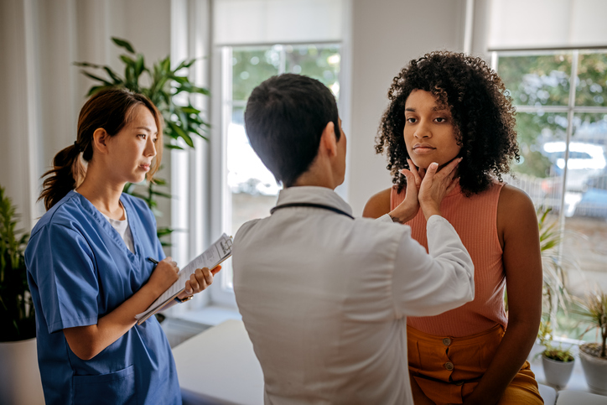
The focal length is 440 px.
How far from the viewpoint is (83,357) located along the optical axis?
118 centimetres

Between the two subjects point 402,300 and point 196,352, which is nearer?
point 402,300

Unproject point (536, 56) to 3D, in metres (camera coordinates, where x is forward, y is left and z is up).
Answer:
(2.18, -1.14, 0.72)

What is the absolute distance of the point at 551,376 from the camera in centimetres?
203

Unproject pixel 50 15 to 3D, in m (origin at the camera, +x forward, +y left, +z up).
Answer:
(2.75, 1.57, 1.16)

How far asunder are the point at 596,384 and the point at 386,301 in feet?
5.69

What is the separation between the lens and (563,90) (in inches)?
85.3

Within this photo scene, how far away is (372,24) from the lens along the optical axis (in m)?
2.27

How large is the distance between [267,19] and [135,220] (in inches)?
63.7

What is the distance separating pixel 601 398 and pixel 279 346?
145 centimetres

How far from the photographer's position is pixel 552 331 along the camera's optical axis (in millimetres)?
2289

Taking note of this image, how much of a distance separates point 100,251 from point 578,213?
2.16 metres

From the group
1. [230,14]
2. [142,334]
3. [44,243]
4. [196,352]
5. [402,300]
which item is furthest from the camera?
[230,14]

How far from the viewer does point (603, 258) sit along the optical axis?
2176 millimetres

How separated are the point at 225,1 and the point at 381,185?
148 cm

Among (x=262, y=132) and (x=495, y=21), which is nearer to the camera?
(x=262, y=132)

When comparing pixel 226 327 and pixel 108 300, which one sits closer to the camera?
pixel 108 300

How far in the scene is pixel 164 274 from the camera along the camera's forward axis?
137 centimetres

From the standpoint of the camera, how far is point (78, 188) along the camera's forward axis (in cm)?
134

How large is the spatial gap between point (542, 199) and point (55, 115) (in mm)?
2892

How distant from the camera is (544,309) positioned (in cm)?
200

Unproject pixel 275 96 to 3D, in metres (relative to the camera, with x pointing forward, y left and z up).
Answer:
(0.82, 0.05, 0.20)

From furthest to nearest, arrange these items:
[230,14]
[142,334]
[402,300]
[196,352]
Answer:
[230,14]
[196,352]
[142,334]
[402,300]
